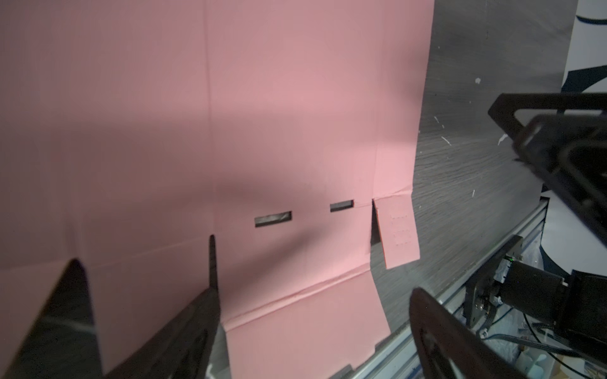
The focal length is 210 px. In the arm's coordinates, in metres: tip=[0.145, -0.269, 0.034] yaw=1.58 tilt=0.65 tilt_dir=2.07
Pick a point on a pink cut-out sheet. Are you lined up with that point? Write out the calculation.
Pink cut-out sheet: at (190, 117)
Spot straight below the gripper: (282, 273)
Gap right in the picture ≈ -0.037 m
Gap up in the picture ≈ 0.074 m
Picture right, in the arm's axes = (cos(yaw), sin(yaw)) = (cos(1.58), sin(1.58)) = (-0.009, 1.000)
Picture up, in the arm's axes = (-sin(yaw), cos(yaw)) = (-1.000, -0.009)
Move = gap right × picture right + gap up × picture up = -0.037 × (-0.009, 1.000) + 0.074 × (-1.000, -0.009) = (-0.074, -0.038) m
Target = tip + move = (0.145, -0.269) + (-0.074, -0.038) = (0.071, -0.307) m
Distance to move = √((-0.074)² + (-0.038)²) = 0.083 m
Lined up (within 0.02 m)? 0.083 ≥ 0.02, so no
